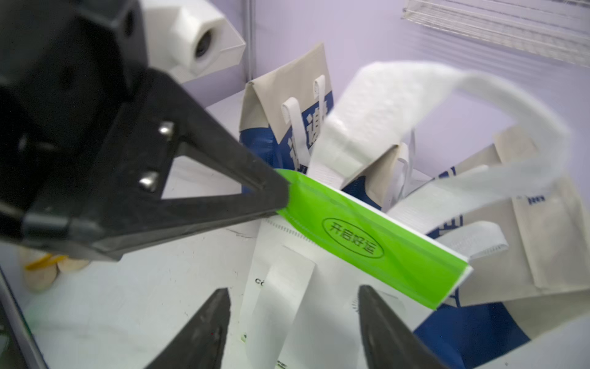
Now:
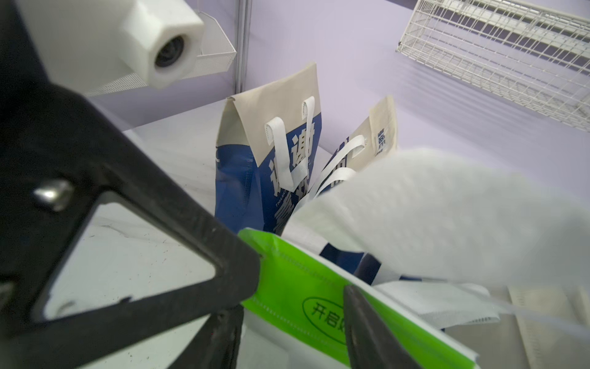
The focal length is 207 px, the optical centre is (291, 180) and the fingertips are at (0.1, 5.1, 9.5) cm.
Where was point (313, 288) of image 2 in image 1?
[330, 211]
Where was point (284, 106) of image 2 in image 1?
[297, 86]
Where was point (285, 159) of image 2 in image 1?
[301, 136]
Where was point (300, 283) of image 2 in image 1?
[320, 207]
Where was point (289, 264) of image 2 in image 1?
[310, 193]
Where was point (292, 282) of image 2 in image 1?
[313, 206]
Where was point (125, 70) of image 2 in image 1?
[172, 64]
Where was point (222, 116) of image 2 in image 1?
[244, 101]
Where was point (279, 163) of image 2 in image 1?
[297, 140]
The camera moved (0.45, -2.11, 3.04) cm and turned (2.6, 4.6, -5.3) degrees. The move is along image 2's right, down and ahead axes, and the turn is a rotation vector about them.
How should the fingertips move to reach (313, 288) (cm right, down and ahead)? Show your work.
Match in image 1: (330, 211)
Lens distortion: small
Corrected for the turn = (330, 211) rotated by (-2.6, -4.6, 5.3) degrees = (310, 223)
Parallax in y = 223 - 288 = -65 px
Pixels from centre = 223 - 180 = 43 px
Depth = (focal length × move down - pixels from centre × move ahead) / parallax = (207 × (-2.11) - 43 × 3.04) / (-65) = (-436.77 - 130.72) / (-65) = -567.49 / (-65) = 8.7 cm
Right of the camera ≈ 0.9 cm
Down from the camera ≈ 4.3 cm
Offset = (right, down, depth) - fingertips = (0.9, 4.3, 8.7) - (0.1, 5.1, 9.5) = (0.8, -0.8, -0.8) cm
Would the fingertips close on that exact spot? maybe
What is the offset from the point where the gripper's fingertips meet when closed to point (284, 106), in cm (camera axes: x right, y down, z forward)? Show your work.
Match in image 1: (297, 86)
Lens distortion: small
Corrected for the turn = (297, 86) rotated by (-2.6, -4.6, 5.3) degrees = (288, 97)
Parallax in y = 97 - 106 = -9 px, too small to triangulate
Depth by eye ≈ 28.5 cm
Right of the camera ≈ -1.0 cm
Down from the camera ≈ -9.5 cm
Offset = (right, down, depth) - fingertips = (-1.0, -9.5, 28.5) - (0.1, 5.1, 9.5) = (-1.1, -14.6, 19.0) cm
Would the fingertips close on that exact spot? no
